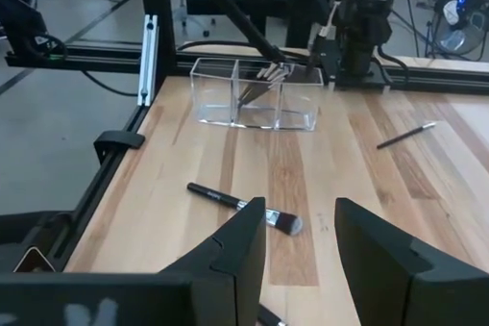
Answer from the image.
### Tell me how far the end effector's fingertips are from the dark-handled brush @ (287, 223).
21.9 centimeters

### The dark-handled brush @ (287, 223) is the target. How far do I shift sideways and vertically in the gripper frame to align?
0.6 centimeters right, then 12.3 centimeters down

